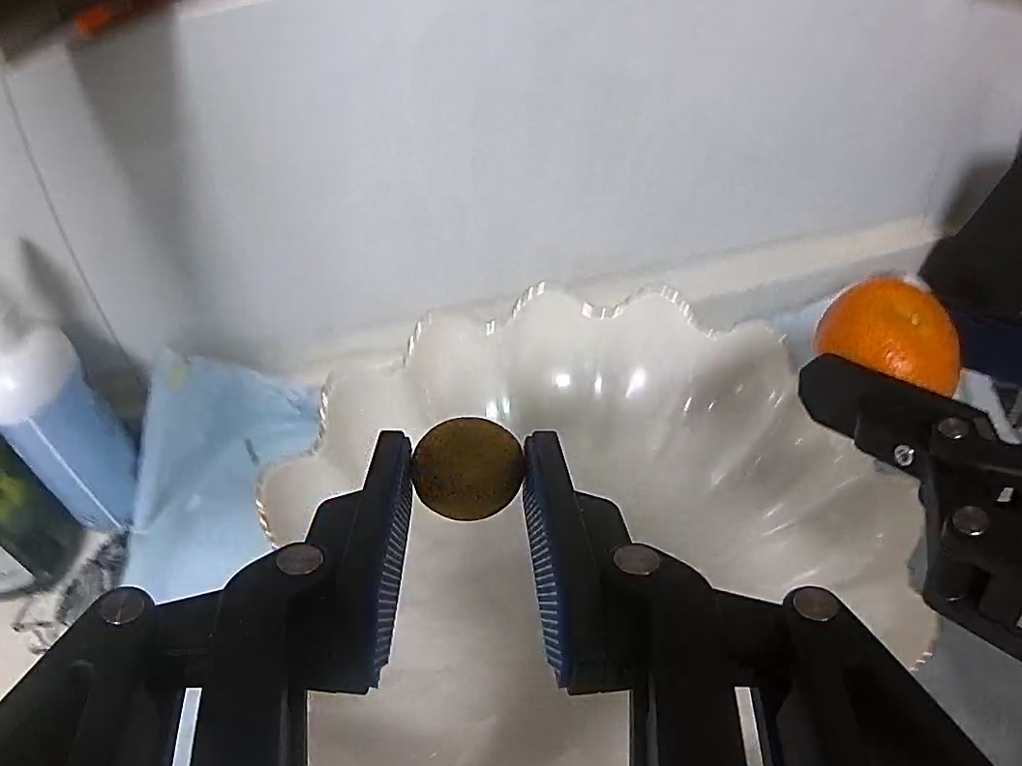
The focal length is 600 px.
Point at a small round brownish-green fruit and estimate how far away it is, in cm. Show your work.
Pixel: (468, 484)
Opposite edges: (468, 417), (468, 521)
Size in the image = 521 - 417 = 104 px
Real size ≈ 2.1 cm
Depth = focal length * real size / size in the image = 600 * 2.1 / 104 = 12.1 cm
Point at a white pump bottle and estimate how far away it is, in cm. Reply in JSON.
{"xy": [32, 385], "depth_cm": 22.2}
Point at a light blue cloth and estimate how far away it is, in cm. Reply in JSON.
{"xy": [201, 443], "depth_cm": 30.5}
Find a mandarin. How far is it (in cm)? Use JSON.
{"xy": [886, 336], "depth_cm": 12.0}
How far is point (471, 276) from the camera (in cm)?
32.6
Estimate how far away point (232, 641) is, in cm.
6.1
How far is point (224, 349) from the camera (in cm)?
31.8
